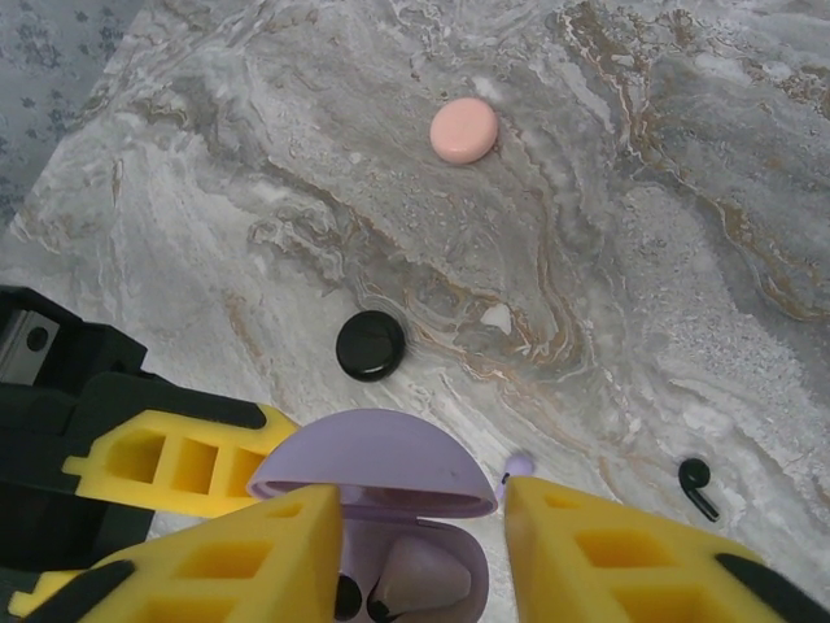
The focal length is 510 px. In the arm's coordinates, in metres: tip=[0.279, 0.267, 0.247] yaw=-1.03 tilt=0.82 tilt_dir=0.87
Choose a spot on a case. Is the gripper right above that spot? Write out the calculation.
Case: at (455, 598)
Where the gripper would land: (422, 503)
Offset right in the picture ≈ 0.004 m
Offset up in the picture ≈ -0.017 m
Picture right, in the arm's axes = (cos(yaw), sin(yaw)) = (cos(-1.03), sin(-1.03)) = (0.515, -0.857)
Picture up, in the arm's axes = (-sin(yaw), cos(yaw)) = (0.857, 0.515)
Move = offset right · picture right + offset up · picture up = 0.004 · (0.515, -0.857) + (-0.017) · (0.857, 0.515) = (-0.013, -0.012) m
Goal = tip + move = (0.279, 0.267) + (-0.013, -0.012) = (0.266, 0.255) m
Length of the move = √((-0.013)² + (-0.012)²) = 0.018 m
Lined up (within 0.02 m)? 0.018 < 0.02, so yes
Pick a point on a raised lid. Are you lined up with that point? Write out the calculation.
Raised lid: at (371, 461)
Where the gripper would land: (422, 503)
Offset right in the picture ≈ -0.006 m
Offset up in the picture ≈ 0.008 m
Picture right, in the arm's axes = (cos(yaw), sin(yaw)) = (cos(-1.03), sin(-1.03)) = (0.515, -0.857)
Picture up, in the arm's axes = (-sin(yaw), cos(yaw)) = (0.857, 0.515)
Move = offset right · picture right + offset up · picture up = -0.006 · (0.515, -0.857) + 0.008 · (0.857, 0.515) = (0.004, 0.009) m
Goal = tip + move = (0.279, 0.267) + (0.004, 0.009) = (0.283, 0.276) m
Length of the move = √(0.004² + 0.009²) = 0.010 m
Lined up (within 0.02 m)? 0.010 < 0.02, so yes
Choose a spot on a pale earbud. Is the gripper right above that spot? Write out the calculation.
Pale earbud: at (423, 579)
Where the gripper would land: (422, 503)
Offset right in the picture ≈ -0.001 m
Offset up in the picture ≈ -0.013 m
Picture right, in the arm's axes = (cos(yaw), sin(yaw)) = (cos(-1.03), sin(-1.03)) = (0.515, -0.857)
Picture up, in the arm's axes = (-sin(yaw), cos(yaw)) = (0.857, 0.515)
Move = offset right · picture right + offset up · picture up = -0.001 · (0.515, -0.857) + (-0.013) · (0.857, 0.515) = (-0.012, -0.006) m
Goal = tip + move = (0.279, 0.267) + (-0.012, -0.006) = (0.267, 0.261) m
Length of the move = √((-0.012)² + (-0.006)²) = 0.013 m
Lined up (within 0.02 m)? 0.013 < 0.02, so yes
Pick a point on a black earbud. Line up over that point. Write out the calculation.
Black earbud: at (695, 484)
Where the gripper would land: (422, 503)
Offset right in the picture ≈ 0.079 m
Offset up in the picture ≈ 0.000 m
Picture right, in the arm's axes = (cos(yaw), sin(yaw)) = (cos(-1.03), sin(-1.03)) = (0.515, -0.857)
Picture up, in the arm's axes = (-sin(yaw), cos(yaw)) = (0.857, 0.515)
Move = offset right · picture right + offset up · picture up = 0.079 · (0.515, -0.857) + 0.000 · (0.857, 0.515) = (0.041, -0.068) m
Goal = tip + move = (0.279, 0.267) + (0.041, -0.068) = (0.320, 0.199) m
Length of the move = √(0.041² + (-0.068)²) = 0.079 m
Lined up already (within 0.02 m)? 0.079 ≥ 0.02, so no
